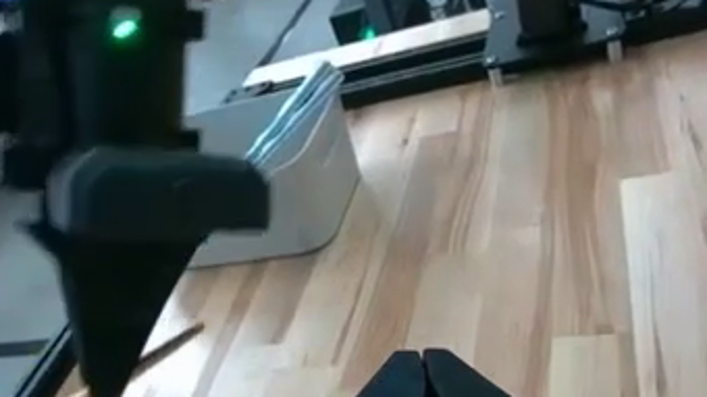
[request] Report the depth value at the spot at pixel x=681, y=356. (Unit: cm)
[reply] 33.2 cm
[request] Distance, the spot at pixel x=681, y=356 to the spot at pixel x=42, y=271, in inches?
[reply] 110.2 in
